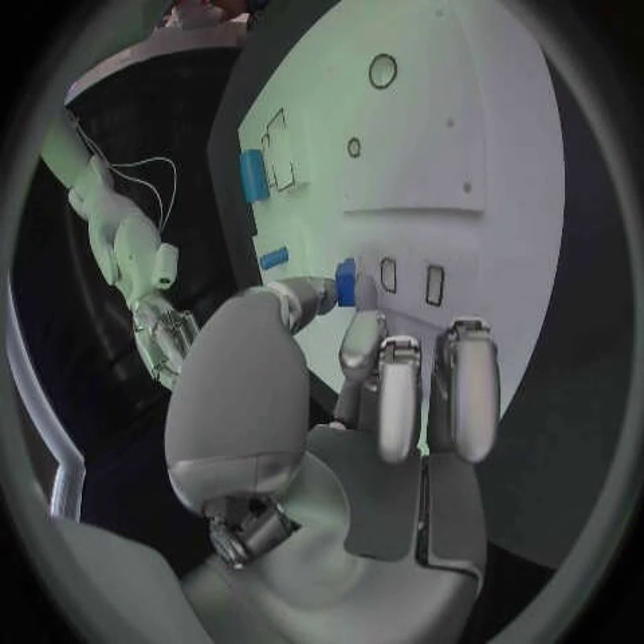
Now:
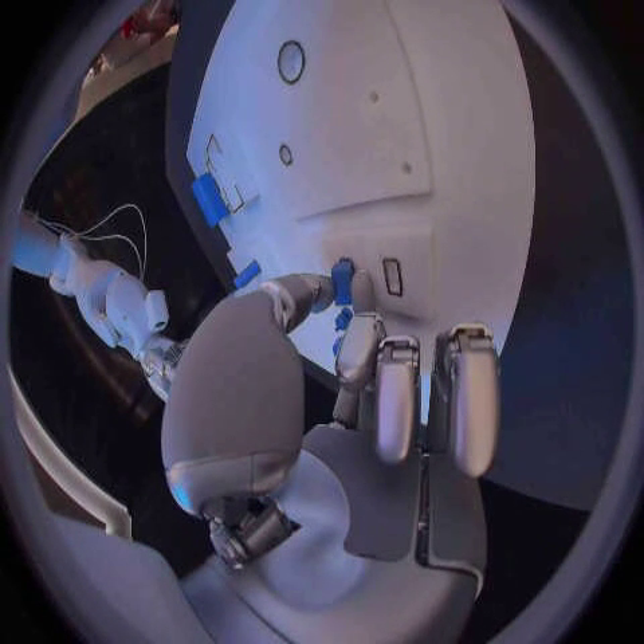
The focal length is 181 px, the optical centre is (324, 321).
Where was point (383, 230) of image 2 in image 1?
[433, 238]
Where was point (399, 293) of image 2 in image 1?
[437, 303]
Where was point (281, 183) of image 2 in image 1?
[340, 173]
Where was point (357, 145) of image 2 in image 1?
[427, 157]
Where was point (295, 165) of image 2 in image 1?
[361, 160]
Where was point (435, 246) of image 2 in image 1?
[477, 263]
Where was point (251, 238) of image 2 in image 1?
[286, 224]
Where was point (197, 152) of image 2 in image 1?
[253, 127]
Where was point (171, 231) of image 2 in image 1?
[197, 201]
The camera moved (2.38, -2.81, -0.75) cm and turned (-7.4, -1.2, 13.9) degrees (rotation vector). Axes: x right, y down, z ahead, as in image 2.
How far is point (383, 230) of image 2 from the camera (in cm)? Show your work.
In image 1: (433, 238)
Lens distortion: too large to triangulate
Estimated depth ≈ 9.9 cm
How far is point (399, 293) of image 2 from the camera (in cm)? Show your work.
In image 1: (437, 303)
Lens distortion: too large to triangulate
Estimated depth ≈ 11.5 cm
